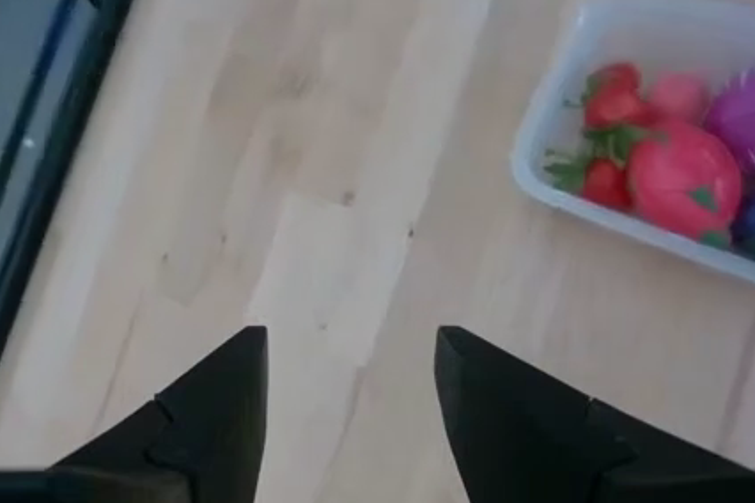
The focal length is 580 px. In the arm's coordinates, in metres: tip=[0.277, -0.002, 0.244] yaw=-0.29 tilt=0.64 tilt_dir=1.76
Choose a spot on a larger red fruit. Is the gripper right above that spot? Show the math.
Larger red fruit: pixel (683, 170)
Where the gripper would land: (462, 371)
Error right in the picture ≈ 0.114 m
Error up in the picture ≈ 0.094 m
Picture right, in the arm's axes = (cos(yaw), sin(yaw)) = (cos(-0.29), sin(-0.29)) = (0.958, -0.286)
Picture up, in the arm's axes = (-sin(yaw), cos(yaw)) = (0.286, 0.958)
Move = error right · picture right + error up · picture up = 0.114 · (0.958, -0.286) + 0.094 · (0.286, 0.958) = (0.136, 0.057) m
Goal = tip + move = (0.277, -0.002) + (0.136, 0.057) = (0.413, 0.055) m
Distance to move = √(0.136² + 0.057²) = 0.147 m
Lined up (within 0.02 m)? 0.147 ≥ 0.02, so no
